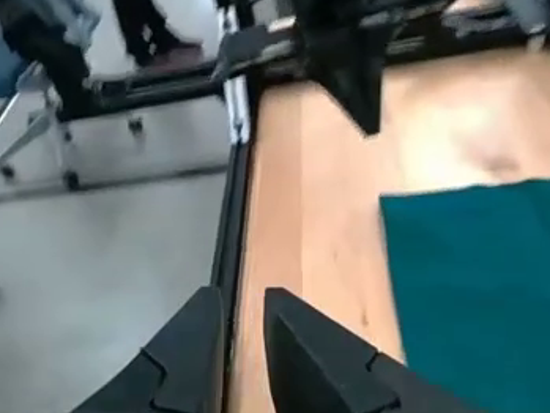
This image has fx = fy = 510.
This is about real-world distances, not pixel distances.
d(pixel 218,122, pixel 293,74): 150.5 centimeters
camera-to-pixel 386,178 distance: 48.8 centimeters
Distance (pixel 538,205, pixel 78,264): 149.2 centimeters
pixel 78,264 camera distance: 163.4 centimeters
nearest pick (pixel 218,122, pixel 293,74): Pixel 293,74
pixel 5,55 vs pixel 538,205 depth delta: 123.2 centimeters
range to pixel 355,293: 39.9 centimeters
